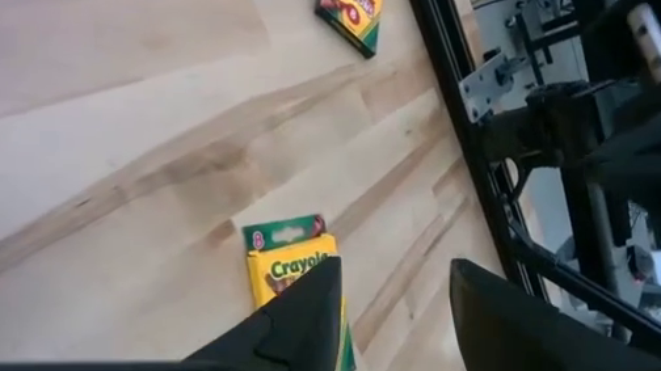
Input: Find the distance between point (220, 161) and the camera. Answer in centimeters. Just the number.
Output: 25.8
Input: Give the 3D distance separating point (333, 155) and point (596, 194). Answer in centimeters. Just the number.
Output: 64.7
Input: What's the range from the camera to point (333, 155) in centimeters? Just the number.
Output: 33.2
Input: How far would I have to move to get from point (19, 257) to point (240, 42) in a straight line in centimeters? Just the number.
Output: 17.5
Input: Depth of point (240, 42) from the viewer in centimeters? Just the number.
Output: 28.3
Input: Next, the distance between point (260, 62) and point (419, 254). Answer in centimeters. Just the number.
Output: 22.4
